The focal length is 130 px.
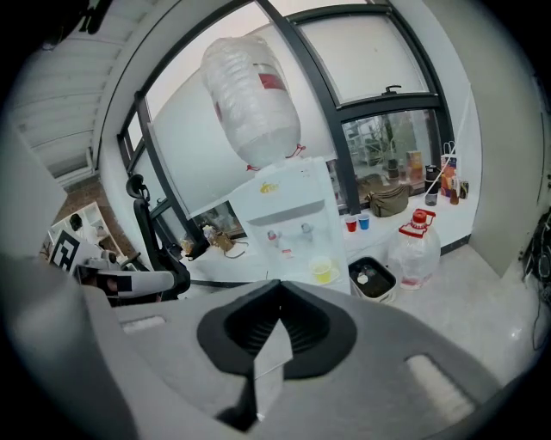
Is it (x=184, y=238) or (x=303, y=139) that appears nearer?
(x=303, y=139)

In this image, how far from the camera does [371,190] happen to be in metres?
0.806

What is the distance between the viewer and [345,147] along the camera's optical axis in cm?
69.0

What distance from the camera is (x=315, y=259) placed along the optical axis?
0.438 m

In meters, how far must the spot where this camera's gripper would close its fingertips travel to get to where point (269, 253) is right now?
0.376

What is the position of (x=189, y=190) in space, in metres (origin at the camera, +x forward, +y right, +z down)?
(1.221, -0.940, -0.300)

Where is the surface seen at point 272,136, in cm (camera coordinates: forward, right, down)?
(31.7, -1.5, -22.2)

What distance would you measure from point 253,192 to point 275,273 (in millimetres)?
337

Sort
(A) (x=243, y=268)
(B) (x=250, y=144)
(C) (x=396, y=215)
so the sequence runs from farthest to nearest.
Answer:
(A) (x=243, y=268) > (C) (x=396, y=215) > (B) (x=250, y=144)

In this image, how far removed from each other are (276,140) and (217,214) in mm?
1195

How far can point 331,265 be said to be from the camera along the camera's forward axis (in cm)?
41.3

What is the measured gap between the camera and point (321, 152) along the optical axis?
77.6 cm

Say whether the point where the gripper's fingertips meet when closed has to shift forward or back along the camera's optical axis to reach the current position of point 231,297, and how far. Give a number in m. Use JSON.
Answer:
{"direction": "back", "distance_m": 0.038}

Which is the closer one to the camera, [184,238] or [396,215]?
[396,215]

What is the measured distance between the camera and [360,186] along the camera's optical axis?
836mm

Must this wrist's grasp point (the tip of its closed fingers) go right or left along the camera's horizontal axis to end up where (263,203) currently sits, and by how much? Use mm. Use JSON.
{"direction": "left", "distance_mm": 32}

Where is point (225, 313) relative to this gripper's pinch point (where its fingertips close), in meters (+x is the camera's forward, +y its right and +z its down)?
(-0.055, -0.018, -0.008)

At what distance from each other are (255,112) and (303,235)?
397 millimetres

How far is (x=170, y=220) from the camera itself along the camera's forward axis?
1.663 metres

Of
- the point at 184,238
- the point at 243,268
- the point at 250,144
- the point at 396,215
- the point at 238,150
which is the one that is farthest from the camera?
the point at 184,238

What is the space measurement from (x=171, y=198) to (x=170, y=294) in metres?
1.082

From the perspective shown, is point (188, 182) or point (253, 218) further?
point (188, 182)

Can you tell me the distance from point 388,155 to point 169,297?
181.8 centimetres

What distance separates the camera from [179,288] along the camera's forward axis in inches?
28.60

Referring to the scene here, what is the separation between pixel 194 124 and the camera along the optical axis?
0.888m

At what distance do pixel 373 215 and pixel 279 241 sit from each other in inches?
27.24

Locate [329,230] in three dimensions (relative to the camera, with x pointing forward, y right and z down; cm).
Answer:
(37.5, 15.4, 3.7)
